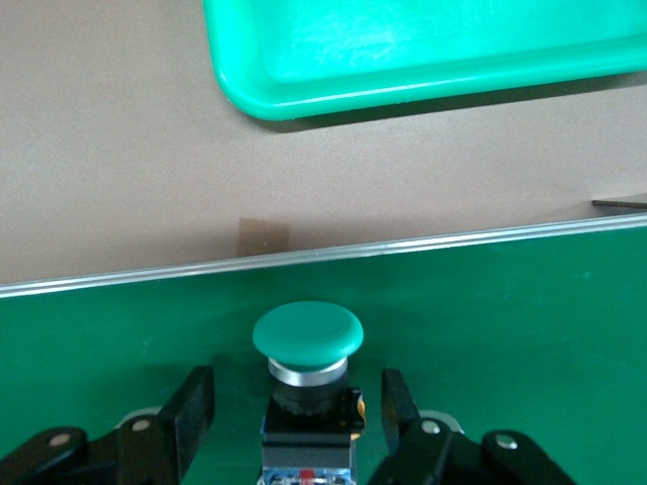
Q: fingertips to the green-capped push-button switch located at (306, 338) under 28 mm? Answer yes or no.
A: no
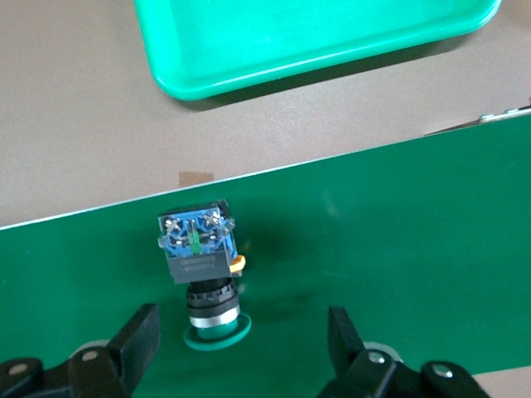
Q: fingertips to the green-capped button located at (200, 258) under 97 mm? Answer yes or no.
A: yes
